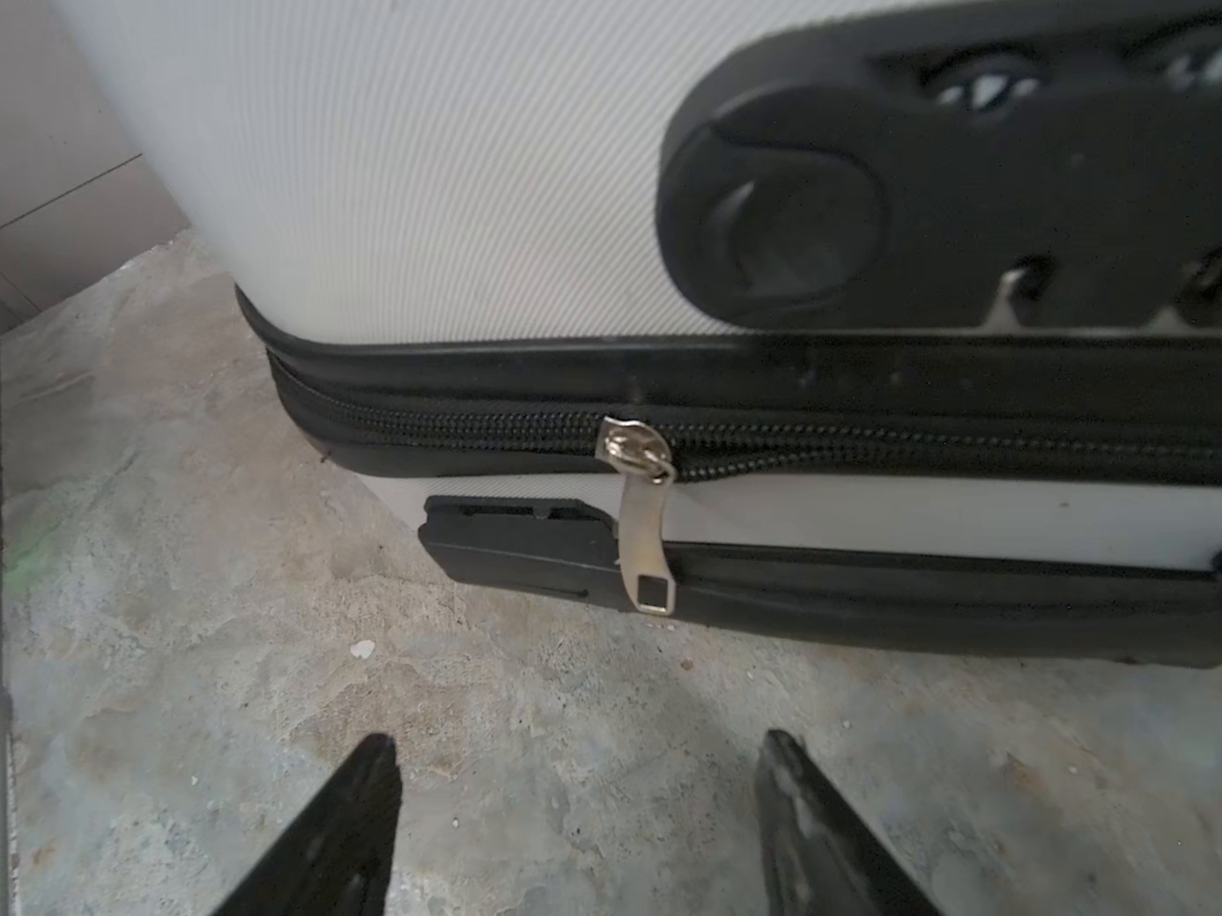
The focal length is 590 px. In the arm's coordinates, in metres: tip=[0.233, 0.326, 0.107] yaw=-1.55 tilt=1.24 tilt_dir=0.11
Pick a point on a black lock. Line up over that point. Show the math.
Black lock: pixel (1028, 162)
Where the gripper would land: (633, 876)
Error right in the picture: about 0.065 m
Error up in the picture: about 0.030 m
Picture right, in the arm's axes = (cos(yaw), sin(yaw)) = (cos(-1.55), sin(-1.55)) = (0.021, -1.000)
Picture up, in the arm's axes = (-sin(yaw), cos(yaw)) = (1.000, 0.021)
Move = error right * picture right + error up * picture up = 0.065 * (0.021, -1.000) + 0.030 * (1.000, 0.021) = (0.031, -0.064) m
Goal = tip + move = (0.233, 0.326) + (0.031, -0.064) = (0.264, 0.262) m
Length of the move = sqrt(0.031^2 + (-0.064)^2) = 0.071 m
Lined up before moving (within 0.02 m)? 0.071 >= 0.02, so no
